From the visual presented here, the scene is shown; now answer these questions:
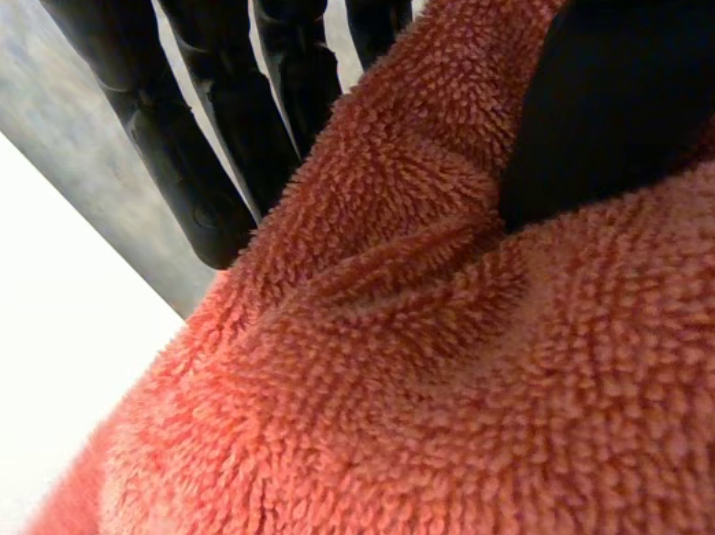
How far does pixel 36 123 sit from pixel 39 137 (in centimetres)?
1.2

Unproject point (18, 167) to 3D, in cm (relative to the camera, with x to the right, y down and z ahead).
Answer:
(-30.2, -8.9, 48.1)

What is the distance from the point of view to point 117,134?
19.69 inches

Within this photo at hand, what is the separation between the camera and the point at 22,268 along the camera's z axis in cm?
48.1

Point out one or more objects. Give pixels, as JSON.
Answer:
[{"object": "orange towel", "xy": [480, 404]}]

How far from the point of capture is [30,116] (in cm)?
49.5

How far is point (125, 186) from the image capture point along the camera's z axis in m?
0.51

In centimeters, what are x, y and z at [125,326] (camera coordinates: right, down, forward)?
(-21.2, 5.4, 49.5)

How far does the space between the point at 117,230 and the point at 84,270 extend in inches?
2.17

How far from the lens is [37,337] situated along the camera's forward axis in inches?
19.52

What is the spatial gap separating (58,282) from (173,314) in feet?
0.34

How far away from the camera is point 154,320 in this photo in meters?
0.50

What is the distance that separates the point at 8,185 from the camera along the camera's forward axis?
0.47 meters

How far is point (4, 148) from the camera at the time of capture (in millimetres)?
480
